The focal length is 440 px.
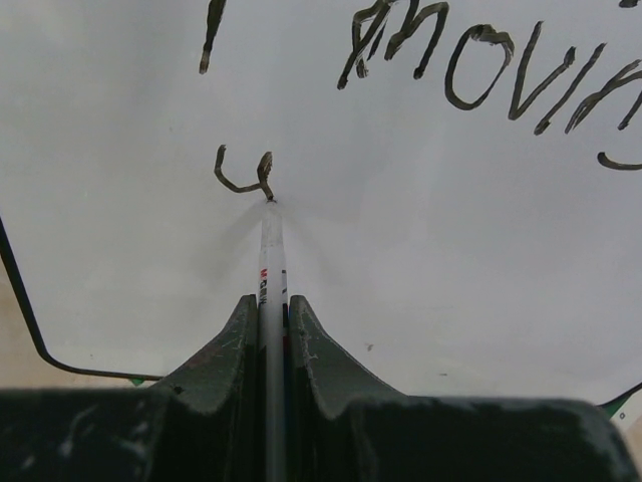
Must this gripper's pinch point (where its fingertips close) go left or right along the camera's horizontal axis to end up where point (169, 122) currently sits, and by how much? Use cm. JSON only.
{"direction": "left", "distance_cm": 4.1}

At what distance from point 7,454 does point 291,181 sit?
0.507ft

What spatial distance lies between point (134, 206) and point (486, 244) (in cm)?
16.2

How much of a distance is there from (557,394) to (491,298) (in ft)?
0.48

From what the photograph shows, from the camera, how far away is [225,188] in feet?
0.58

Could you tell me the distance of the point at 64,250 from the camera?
196 mm

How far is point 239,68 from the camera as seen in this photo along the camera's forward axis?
145 millimetres

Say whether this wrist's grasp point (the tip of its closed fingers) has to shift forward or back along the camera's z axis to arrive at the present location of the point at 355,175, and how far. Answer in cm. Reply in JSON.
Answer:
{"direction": "forward", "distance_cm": 3.0}

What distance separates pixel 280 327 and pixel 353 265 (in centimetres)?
11.4

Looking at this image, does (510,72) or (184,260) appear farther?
(184,260)

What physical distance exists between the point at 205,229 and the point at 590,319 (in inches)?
8.92

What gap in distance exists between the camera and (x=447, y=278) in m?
0.23

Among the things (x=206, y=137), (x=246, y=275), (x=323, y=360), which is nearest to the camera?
(x=323, y=360)

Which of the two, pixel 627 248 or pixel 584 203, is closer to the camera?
pixel 584 203

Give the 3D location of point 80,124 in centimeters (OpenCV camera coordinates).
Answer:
(-8.9, -4.3, 15.3)

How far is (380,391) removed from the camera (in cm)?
7.2

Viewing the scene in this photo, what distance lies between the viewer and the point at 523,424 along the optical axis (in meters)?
0.03

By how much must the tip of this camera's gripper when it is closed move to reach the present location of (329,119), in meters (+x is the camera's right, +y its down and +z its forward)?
(0.018, -0.066, 0.012)

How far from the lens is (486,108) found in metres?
0.16

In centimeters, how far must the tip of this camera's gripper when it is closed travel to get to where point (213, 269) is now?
7.5

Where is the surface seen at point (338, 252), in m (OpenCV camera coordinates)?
(0.008, 0.006, 0.209)

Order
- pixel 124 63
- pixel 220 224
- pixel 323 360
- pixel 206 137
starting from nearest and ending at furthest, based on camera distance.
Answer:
pixel 323 360
pixel 124 63
pixel 206 137
pixel 220 224

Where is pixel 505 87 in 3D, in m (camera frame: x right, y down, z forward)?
(0.065, -0.054, 0.157)

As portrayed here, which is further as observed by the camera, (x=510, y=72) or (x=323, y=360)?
(x=510, y=72)

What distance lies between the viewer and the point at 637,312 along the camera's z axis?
261 millimetres

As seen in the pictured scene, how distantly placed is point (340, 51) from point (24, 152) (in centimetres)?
12.5

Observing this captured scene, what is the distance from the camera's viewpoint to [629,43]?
5.92 inches
